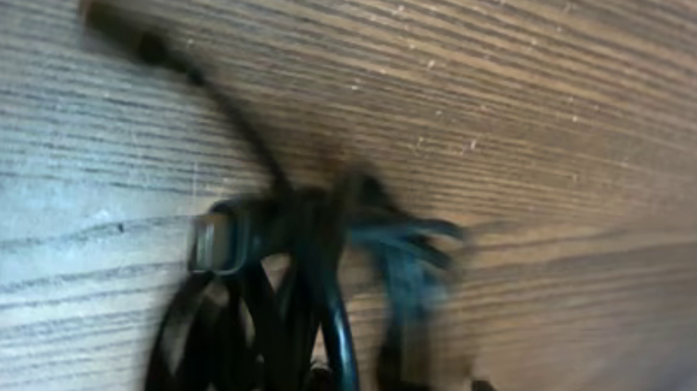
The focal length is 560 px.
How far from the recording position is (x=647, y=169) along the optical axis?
0.248 m

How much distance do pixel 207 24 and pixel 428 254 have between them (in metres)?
0.126

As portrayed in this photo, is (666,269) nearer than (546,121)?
No

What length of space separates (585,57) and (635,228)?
111 mm

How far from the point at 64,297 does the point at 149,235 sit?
0.034m

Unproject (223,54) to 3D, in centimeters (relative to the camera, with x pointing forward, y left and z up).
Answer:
(14.4, 3.3, 3.7)

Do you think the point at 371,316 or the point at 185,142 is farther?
the point at 371,316

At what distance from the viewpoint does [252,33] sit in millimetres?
144

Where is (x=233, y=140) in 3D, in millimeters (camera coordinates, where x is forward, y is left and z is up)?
(160, 33, 16)

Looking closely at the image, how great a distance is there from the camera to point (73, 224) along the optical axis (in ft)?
0.504

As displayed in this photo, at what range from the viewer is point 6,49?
0.122 m

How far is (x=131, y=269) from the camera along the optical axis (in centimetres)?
17.1

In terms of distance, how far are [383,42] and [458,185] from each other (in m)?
0.067

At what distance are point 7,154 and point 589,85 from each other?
0.187 meters

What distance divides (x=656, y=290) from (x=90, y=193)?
293mm

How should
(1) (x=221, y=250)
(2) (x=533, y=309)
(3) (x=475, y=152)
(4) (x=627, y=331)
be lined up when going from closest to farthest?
1. (1) (x=221, y=250)
2. (3) (x=475, y=152)
3. (2) (x=533, y=309)
4. (4) (x=627, y=331)

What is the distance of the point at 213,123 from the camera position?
154 millimetres

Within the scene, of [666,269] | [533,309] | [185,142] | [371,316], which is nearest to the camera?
[185,142]

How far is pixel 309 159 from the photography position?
17.4 centimetres

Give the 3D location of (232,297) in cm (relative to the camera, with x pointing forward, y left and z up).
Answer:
(18.2, 3.9, -3.4)

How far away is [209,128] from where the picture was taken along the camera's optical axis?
0.154 m

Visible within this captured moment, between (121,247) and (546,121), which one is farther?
(546,121)

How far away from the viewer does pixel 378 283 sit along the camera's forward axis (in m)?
0.220
